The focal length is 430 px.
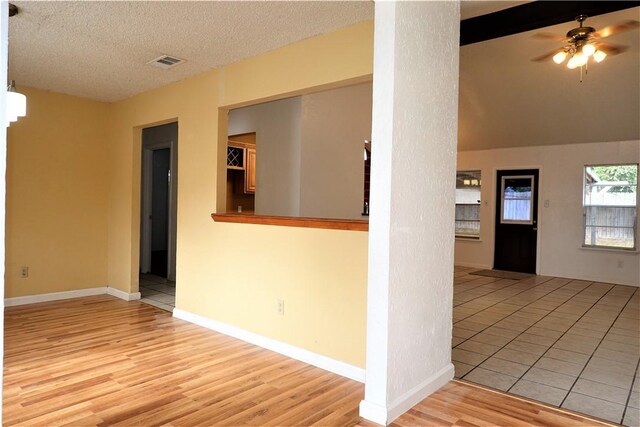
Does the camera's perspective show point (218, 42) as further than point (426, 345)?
Yes

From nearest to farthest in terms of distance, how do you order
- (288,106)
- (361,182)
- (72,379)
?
(72,379) < (288,106) < (361,182)

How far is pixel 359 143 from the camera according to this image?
5.90m

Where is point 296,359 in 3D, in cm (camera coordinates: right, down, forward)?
(-18, 113, 334)

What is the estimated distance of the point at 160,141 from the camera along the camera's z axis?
650 centimetres

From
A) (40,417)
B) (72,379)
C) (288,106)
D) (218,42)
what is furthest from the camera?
(288,106)

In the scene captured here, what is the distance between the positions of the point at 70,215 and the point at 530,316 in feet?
18.3

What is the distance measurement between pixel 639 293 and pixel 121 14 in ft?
24.3

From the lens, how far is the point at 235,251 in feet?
12.9

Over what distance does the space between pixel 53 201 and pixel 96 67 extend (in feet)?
6.46

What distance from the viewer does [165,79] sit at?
14.8ft

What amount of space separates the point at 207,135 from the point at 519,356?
339 centimetres

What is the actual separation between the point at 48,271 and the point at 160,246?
2.46 meters

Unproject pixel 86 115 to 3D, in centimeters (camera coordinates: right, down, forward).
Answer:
(-294, -123, 545)

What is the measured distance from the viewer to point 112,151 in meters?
5.62

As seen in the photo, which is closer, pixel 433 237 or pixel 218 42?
pixel 433 237

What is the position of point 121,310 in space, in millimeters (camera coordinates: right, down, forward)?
(-2189, 1069, 4781)

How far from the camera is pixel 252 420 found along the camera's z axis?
7.79ft

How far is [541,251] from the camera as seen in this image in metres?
7.90

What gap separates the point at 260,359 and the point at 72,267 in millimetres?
3365

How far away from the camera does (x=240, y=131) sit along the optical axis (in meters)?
5.59

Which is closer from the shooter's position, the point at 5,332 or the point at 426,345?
the point at 426,345

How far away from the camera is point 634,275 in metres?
6.97
